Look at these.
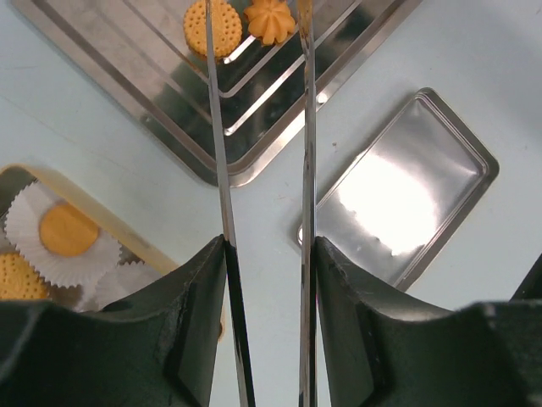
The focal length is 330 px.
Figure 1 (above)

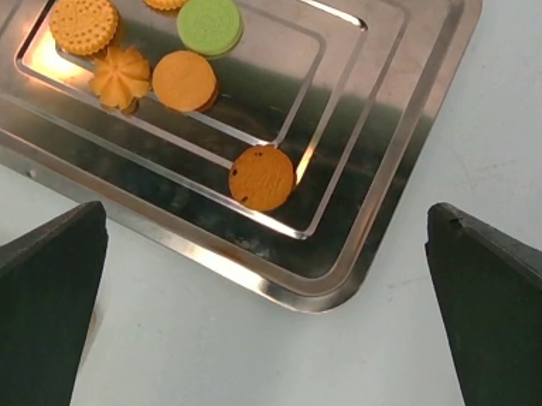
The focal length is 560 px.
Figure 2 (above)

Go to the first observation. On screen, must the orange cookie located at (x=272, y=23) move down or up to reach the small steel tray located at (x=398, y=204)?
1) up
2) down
2
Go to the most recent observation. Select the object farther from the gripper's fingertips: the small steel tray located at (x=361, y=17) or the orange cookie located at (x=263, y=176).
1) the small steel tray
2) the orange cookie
1
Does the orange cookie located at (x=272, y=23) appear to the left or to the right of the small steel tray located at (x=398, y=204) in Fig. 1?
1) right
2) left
2
